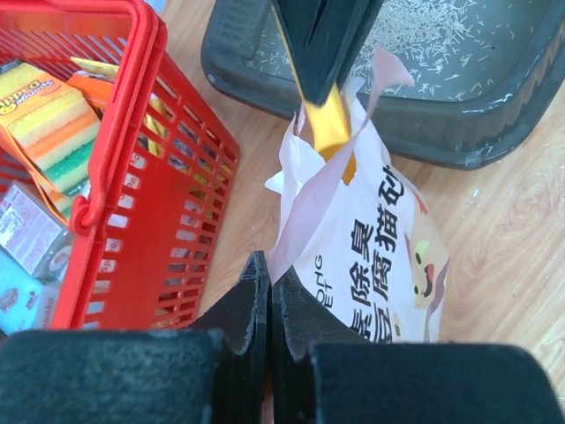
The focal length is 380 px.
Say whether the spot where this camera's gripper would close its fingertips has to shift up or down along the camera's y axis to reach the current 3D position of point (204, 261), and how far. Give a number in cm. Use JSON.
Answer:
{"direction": "down", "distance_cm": 3.8}

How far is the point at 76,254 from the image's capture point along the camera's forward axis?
0.781ft

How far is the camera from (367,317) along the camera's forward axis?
0.196 meters

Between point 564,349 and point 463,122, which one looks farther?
point 564,349

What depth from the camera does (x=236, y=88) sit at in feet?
1.373

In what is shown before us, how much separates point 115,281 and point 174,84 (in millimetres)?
159

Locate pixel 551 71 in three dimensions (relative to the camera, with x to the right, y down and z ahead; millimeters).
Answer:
(221, -115, 317)

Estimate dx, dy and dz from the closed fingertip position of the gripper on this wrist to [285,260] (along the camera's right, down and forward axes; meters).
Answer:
(0.006, -0.002, -0.012)

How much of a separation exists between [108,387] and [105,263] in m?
0.269

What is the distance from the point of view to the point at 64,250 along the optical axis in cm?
41.7

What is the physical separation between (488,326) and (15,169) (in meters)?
0.566

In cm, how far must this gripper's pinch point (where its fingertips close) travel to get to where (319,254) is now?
3.1

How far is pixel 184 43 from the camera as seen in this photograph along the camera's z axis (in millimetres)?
530

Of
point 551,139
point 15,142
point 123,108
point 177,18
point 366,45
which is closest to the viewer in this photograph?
point 123,108

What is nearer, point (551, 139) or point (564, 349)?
point (564, 349)

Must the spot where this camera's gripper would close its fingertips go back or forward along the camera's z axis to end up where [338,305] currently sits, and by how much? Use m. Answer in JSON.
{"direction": "forward", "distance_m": 0.028}

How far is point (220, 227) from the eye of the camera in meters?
0.460

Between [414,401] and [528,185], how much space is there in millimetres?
416

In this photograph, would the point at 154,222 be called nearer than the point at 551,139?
Yes

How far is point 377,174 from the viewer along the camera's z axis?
0.227m

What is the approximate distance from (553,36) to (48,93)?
417mm

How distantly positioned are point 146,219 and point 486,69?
1.206 feet

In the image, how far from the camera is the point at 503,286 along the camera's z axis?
0.369 metres

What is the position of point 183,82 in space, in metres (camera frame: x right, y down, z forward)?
(-0.082, -0.106, 0.312)

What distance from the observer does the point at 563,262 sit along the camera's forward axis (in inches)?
14.06

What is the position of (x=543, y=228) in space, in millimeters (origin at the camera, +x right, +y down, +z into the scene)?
(248, 16, 366)

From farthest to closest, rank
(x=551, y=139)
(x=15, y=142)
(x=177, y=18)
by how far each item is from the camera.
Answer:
(x=177, y=18) → (x=551, y=139) → (x=15, y=142)
